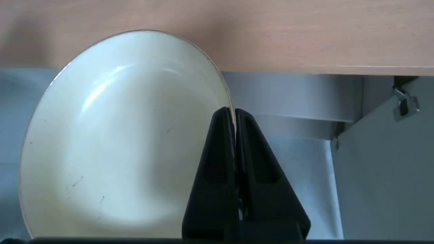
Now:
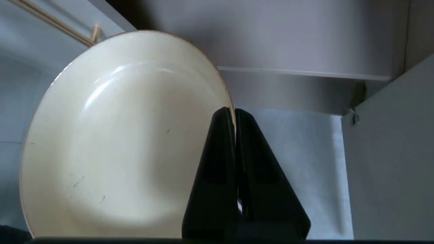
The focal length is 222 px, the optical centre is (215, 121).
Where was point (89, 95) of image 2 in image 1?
moved
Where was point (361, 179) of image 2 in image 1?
[342, 191]
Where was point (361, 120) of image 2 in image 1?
[342, 145]
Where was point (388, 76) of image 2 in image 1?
[352, 120]
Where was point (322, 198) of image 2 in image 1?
[318, 208]
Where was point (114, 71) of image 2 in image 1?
moved
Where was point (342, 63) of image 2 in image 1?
[320, 110]
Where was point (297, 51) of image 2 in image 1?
[289, 101]
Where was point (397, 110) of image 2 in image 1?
[356, 144]
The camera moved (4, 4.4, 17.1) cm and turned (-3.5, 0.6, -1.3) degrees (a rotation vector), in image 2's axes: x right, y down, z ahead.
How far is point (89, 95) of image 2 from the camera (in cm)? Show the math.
Match in image 1: it moved, so can't triangulate
Depth by eye ≈ 17.2 cm
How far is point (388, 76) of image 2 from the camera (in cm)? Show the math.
Match in image 1: (352, 120)
Lens distortion: small
With the camera's turn undone = (352, 120) rotated by (3.5, -0.6, 1.3) degrees = (349, 110)
Shift in x = 349 − 388 = -39 px
Pixels from centre = 349 − 215 = 134 px
Depth = (focal length × move right − pixels from centre × move ahead) / shift = (222 × 4 − 134 × 17.1) / (-39) = (888 − 2291.4) / (-39) = -1403.4 / (-39) = 36.0 cm
